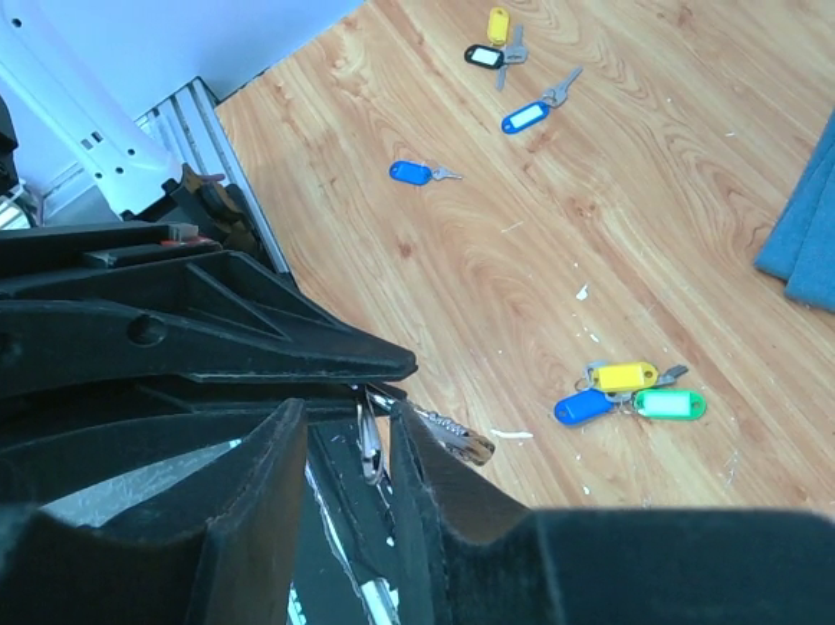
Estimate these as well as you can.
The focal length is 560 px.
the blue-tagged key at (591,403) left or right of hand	right
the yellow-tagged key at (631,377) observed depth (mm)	442
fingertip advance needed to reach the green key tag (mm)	161
